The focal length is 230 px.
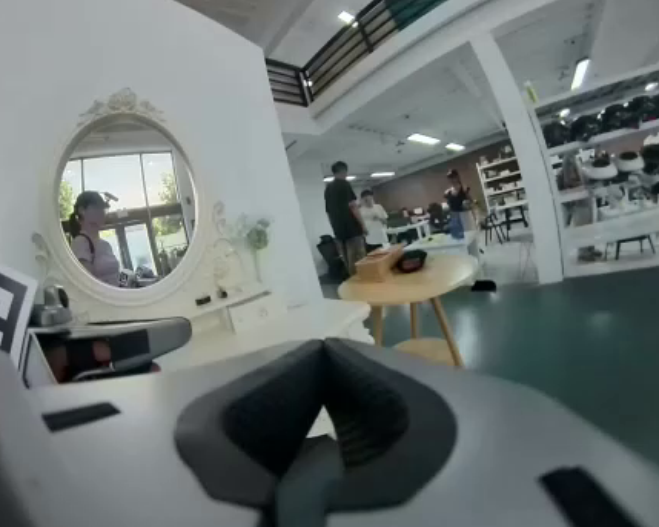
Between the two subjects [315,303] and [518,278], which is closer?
[315,303]

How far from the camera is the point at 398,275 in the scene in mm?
977

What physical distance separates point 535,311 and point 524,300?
22.5 cm

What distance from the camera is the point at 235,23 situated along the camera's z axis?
2674 millimetres

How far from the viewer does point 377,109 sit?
2.80m

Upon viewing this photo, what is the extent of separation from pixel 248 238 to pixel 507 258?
3.28 meters

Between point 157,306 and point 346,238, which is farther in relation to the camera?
point 346,238

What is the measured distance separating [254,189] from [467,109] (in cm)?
431.3

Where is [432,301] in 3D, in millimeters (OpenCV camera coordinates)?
(409, 162, 896)

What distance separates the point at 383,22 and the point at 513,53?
163.5cm

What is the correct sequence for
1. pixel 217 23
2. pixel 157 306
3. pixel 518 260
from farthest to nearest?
pixel 518 260 > pixel 217 23 > pixel 157 306

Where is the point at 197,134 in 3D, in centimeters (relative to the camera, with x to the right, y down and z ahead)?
(-49.8, -46.3, 70.4)

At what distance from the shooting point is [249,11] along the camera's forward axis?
2485 mm

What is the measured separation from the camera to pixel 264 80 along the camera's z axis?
91.0 centimetres

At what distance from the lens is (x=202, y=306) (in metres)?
0.67

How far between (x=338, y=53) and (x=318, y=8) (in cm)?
107.0

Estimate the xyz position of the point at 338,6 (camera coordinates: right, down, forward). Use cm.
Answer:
(15.5, -395.8, 228.7)

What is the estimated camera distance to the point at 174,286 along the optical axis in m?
0.65

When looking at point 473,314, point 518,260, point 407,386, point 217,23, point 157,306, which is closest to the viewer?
point 407,386

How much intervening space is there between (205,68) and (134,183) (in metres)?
0.58

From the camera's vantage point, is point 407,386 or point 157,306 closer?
point 407,386

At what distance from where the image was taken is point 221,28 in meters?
0.73

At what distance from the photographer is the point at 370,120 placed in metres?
3.21
